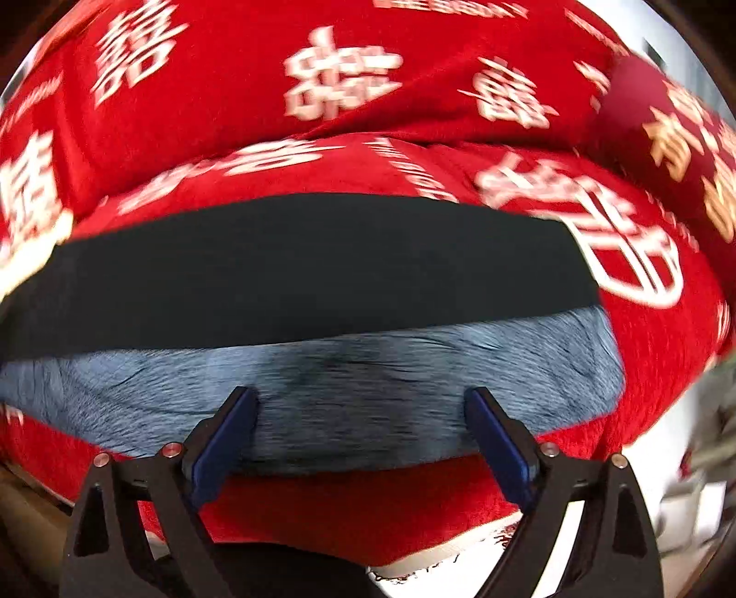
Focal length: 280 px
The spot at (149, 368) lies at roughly 113 millimeters from the camera.
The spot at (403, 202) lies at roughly 170 millimeters from the camera.
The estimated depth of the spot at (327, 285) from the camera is 142 millimeters.
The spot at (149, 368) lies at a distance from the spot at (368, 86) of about 483 millimeters.
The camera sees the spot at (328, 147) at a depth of 368 millimeters.
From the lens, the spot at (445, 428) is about 117 millimeters away.
